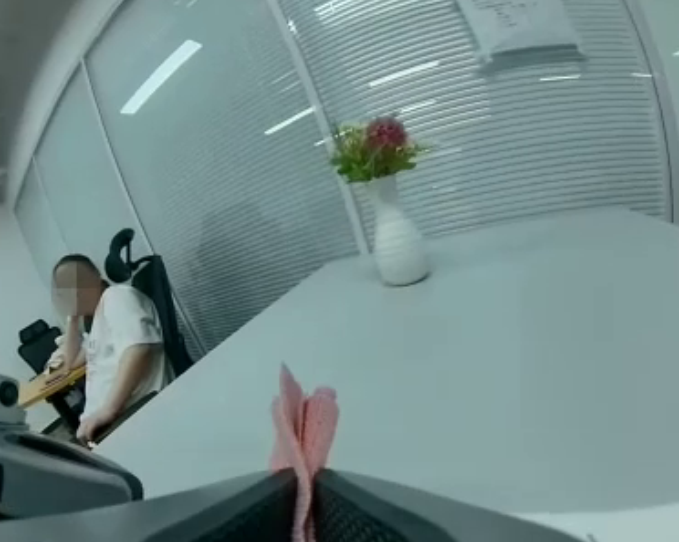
i need the depth for pixel (170, 154)
Measure in centimeters. 123 centimeters
Kindly provide the distance between pixel (541, 416) and pixel (287, 515). Measure in centimeters. 19 centimeters
Compared to pixel (541, 416), how much farther from the lens is pixel (61, 263) (centimeters)? 68 centimeters
Is pixel (287, 515) less than 5 centimeters out from the lens? no
Depth estimate for pixel (455, 309), please. Measure in centimeters. 37 centimeters
Next: pixel (265, 254) or pixel (433, 358), which is closer to the camera? pixel (433, 358)
